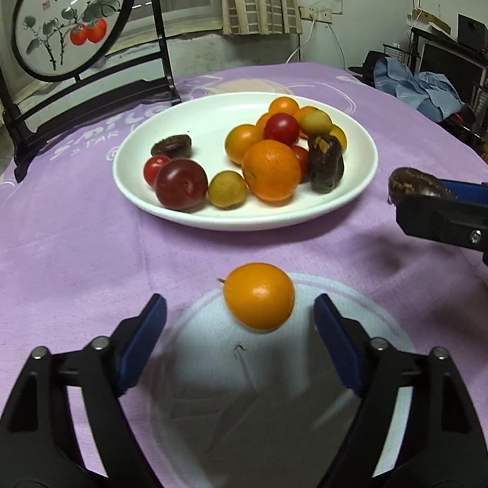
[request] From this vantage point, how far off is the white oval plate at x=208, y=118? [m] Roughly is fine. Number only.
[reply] 0.28
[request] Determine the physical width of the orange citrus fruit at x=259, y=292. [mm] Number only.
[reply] 36
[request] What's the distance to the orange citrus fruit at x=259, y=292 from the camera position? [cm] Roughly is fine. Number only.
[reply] 11
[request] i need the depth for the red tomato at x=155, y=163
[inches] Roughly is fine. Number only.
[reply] 7
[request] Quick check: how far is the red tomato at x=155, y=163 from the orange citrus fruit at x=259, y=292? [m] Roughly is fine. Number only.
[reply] 0.13
